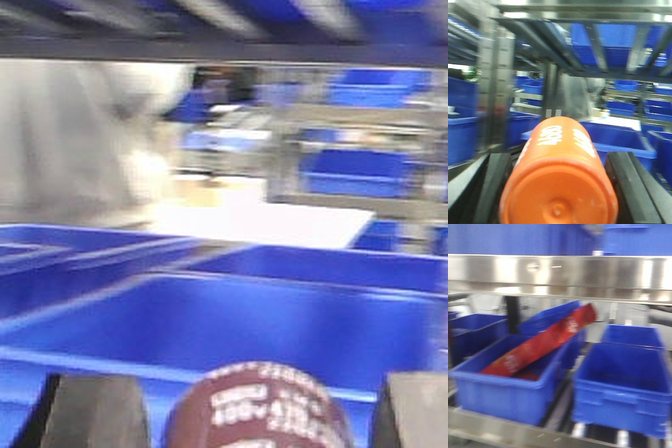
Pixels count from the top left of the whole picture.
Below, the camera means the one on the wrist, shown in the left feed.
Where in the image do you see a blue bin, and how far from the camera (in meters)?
[209, 338], 0.879 meters

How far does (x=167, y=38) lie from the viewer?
1.22 meters

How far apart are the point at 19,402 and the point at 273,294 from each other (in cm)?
33.8

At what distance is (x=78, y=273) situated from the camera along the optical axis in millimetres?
1108

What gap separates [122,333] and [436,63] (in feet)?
1.86

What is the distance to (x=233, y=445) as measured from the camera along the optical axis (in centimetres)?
11.1

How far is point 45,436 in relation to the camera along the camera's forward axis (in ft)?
0.36

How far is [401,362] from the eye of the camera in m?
0.84

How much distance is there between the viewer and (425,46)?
1115 mm

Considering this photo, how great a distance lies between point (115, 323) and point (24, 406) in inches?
11.71

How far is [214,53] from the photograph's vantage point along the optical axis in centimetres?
121.4

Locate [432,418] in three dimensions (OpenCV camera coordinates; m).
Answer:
(0.028, 0.026, 0.113)

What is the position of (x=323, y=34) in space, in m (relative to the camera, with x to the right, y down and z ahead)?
(0.135, -0.257, 1.132)

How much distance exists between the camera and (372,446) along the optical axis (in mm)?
122

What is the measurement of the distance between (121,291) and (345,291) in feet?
0.76
